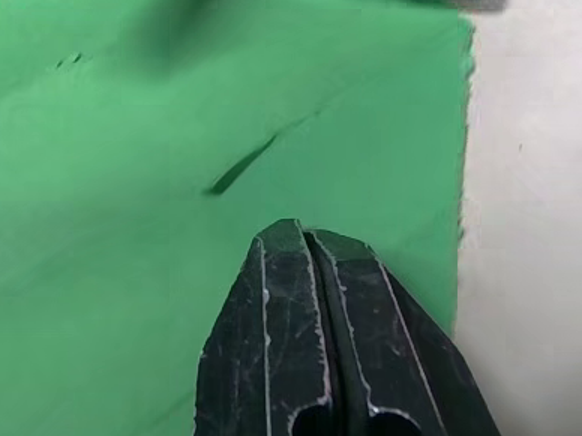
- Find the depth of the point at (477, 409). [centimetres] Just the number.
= 6.5
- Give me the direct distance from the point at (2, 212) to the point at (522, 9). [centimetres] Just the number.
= 11.4
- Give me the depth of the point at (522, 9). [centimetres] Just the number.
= 12.3
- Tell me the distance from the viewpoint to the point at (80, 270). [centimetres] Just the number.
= 10.3
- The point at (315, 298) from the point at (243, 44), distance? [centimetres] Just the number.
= 6.9
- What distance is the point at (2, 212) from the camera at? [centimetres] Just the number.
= 10.9
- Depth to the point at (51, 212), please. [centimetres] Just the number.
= 10.9
